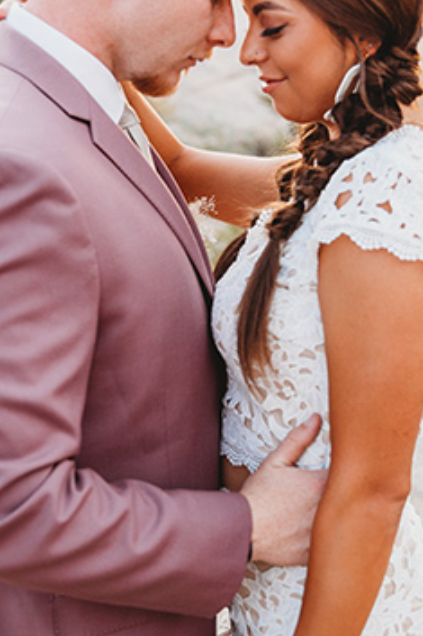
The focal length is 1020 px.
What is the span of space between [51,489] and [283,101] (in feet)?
2.77

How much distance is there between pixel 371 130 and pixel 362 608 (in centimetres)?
75

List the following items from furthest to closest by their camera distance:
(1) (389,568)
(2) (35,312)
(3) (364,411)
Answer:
(1) (389,568)
(3) (364,411)
(2) (35,312)

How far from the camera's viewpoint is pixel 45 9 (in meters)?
1.61

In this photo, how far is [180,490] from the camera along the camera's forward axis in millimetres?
1461

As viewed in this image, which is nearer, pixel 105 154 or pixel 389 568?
pixel 105 154

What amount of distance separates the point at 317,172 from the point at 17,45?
1.70 ft

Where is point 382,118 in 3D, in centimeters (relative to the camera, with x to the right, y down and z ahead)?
(28, -33, 163)

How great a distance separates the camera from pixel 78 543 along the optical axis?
1.30 meters

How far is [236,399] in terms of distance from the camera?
1760 mm

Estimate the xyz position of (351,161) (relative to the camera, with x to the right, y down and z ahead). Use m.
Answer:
(0.22, -0.25, 1.59)

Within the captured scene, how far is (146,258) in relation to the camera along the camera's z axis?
4.82 feet

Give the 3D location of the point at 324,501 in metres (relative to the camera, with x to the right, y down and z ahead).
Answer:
(0.17, 0.27, 1.54)

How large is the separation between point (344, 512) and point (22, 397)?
0.55 metres

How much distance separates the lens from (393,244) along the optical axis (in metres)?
1.44

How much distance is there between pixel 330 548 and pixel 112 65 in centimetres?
84

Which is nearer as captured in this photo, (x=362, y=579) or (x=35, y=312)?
(x=35, y=312)

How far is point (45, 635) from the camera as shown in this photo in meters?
1.52

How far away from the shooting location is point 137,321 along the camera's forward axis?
1.45 m

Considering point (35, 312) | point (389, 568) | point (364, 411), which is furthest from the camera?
point (389, 568)

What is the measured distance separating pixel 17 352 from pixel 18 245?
0.13 meters

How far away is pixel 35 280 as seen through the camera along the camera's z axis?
4.11 feet
